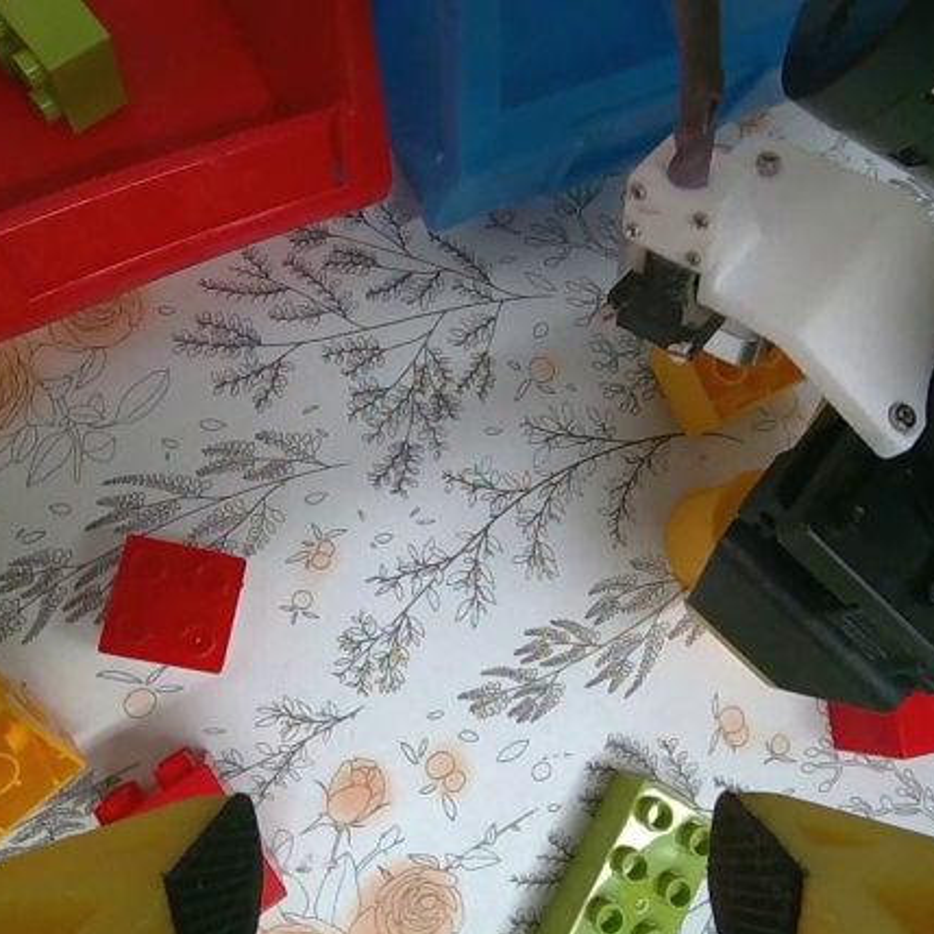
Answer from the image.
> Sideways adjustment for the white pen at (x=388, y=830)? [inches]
no white pen in view
